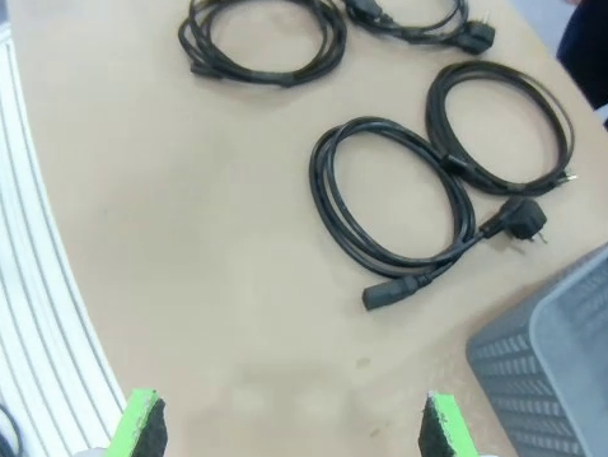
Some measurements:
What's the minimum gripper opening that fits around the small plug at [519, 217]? 1.4 in
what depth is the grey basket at 16.0 in
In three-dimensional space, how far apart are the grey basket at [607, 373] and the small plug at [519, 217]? 7.4 in
